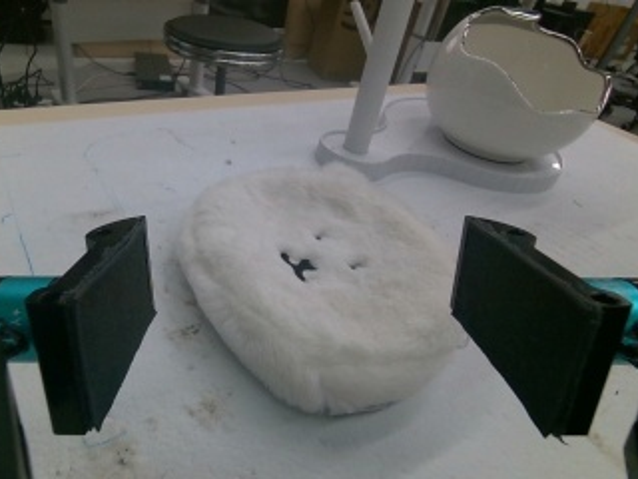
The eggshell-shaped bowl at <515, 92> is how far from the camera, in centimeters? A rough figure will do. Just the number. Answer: 30
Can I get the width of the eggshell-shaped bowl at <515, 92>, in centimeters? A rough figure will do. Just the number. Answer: 13
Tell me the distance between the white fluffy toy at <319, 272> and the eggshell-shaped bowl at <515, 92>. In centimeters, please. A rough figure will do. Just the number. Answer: 22
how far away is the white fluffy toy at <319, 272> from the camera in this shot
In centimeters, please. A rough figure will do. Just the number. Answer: 21
